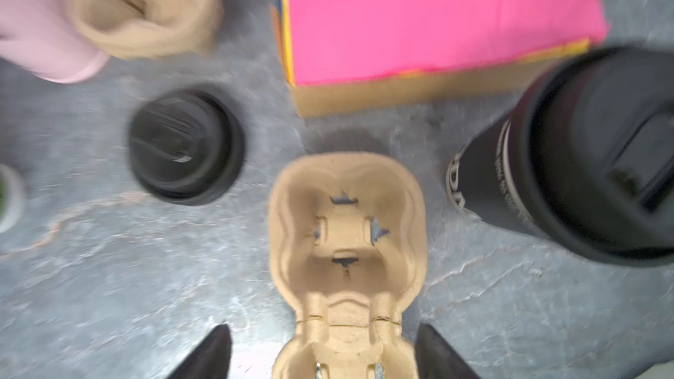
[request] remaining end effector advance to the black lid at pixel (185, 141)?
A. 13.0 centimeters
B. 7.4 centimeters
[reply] A
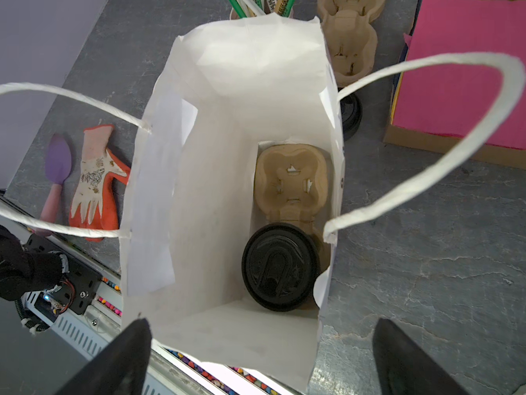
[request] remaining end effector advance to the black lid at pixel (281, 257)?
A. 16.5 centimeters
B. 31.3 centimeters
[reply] A
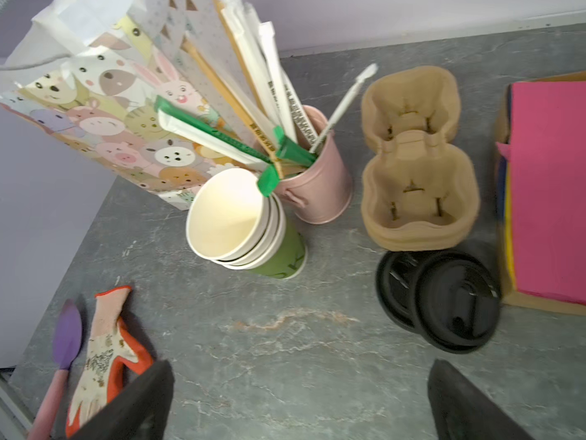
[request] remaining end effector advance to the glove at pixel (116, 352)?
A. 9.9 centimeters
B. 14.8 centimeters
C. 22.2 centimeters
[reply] C
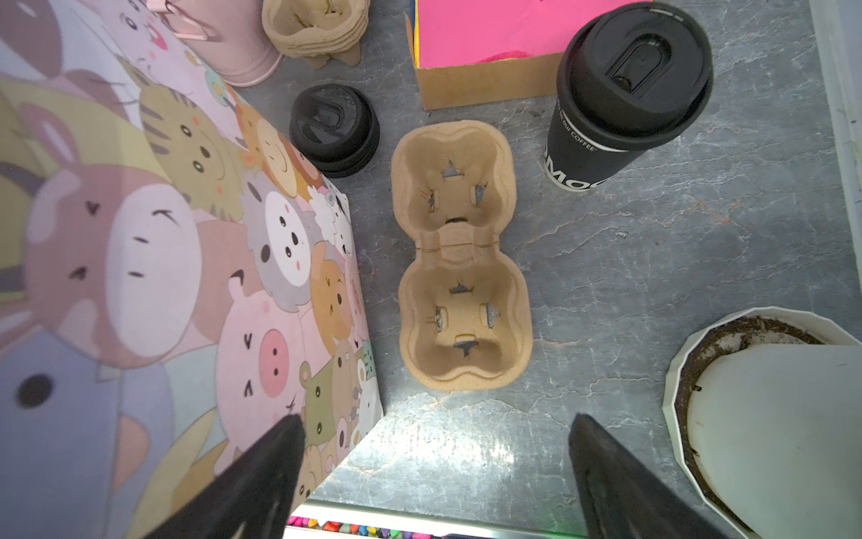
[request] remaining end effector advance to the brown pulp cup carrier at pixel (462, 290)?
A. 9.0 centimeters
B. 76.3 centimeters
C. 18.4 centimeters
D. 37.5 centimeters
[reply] C
